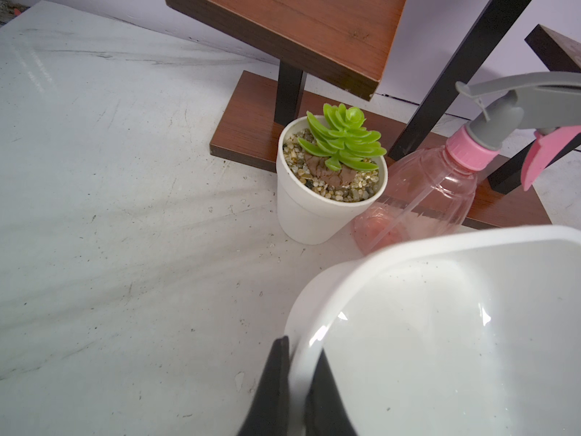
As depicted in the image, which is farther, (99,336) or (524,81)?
(99,336)

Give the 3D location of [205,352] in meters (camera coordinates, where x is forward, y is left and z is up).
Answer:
(0.185, 0.062, -0.093)

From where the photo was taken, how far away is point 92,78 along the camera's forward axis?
30.5 centimetres

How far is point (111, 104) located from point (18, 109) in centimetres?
8.0

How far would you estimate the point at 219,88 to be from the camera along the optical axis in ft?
1.124

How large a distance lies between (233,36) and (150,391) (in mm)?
229

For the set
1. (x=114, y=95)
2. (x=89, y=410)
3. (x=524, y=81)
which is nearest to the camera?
(x=524, y=81)

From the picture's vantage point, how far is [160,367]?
17.6 cm

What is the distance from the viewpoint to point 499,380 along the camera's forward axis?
0.468 feet

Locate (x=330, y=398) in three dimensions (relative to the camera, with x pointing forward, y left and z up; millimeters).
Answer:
(66, -11, -45)

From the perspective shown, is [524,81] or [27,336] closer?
[524,81]

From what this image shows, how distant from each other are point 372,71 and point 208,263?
0.188 m

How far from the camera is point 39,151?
0.796 ft

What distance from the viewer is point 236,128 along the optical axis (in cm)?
28.8

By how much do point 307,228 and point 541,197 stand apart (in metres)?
0.437

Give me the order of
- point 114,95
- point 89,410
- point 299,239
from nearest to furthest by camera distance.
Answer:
point 89,410 < point 299,239 < point 114,95

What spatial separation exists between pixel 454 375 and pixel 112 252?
0.851 feet

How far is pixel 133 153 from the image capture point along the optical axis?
0.859ft

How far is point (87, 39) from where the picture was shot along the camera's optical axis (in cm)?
34.0

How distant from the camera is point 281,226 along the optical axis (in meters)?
0.251

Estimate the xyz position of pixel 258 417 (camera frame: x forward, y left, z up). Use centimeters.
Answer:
(6.1, 0.8, -4.6)

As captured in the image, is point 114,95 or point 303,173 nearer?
point 303,173

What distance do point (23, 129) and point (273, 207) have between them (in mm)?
254
